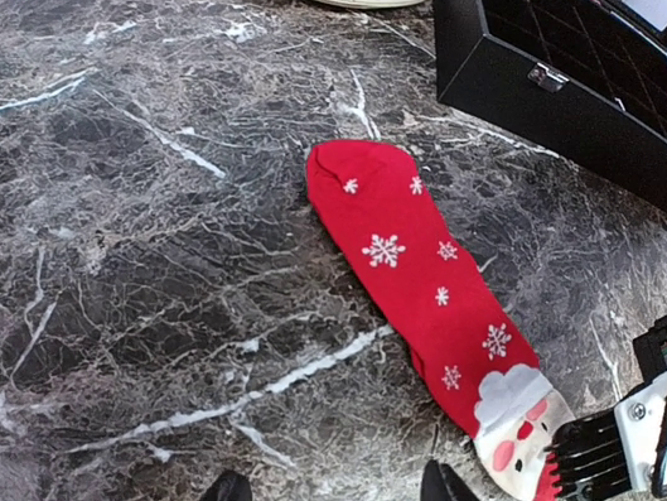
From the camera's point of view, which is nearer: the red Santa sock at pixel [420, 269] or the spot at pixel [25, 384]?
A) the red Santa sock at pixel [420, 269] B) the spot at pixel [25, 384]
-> B
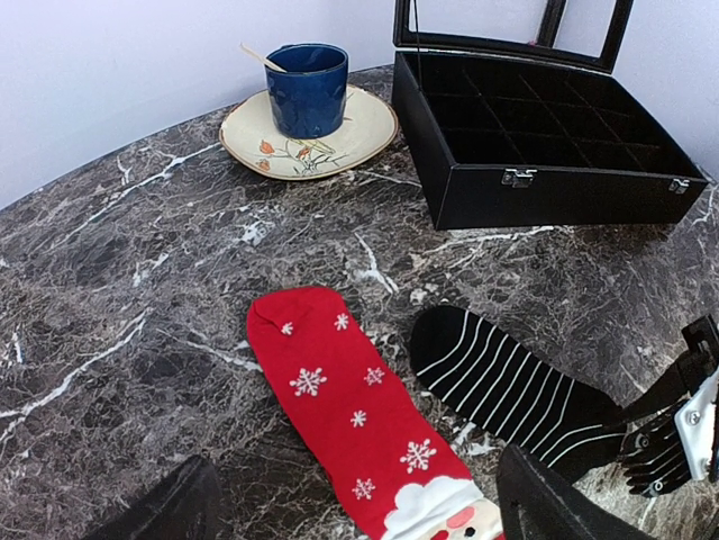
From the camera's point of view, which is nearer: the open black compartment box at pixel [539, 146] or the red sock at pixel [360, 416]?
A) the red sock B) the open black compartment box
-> A
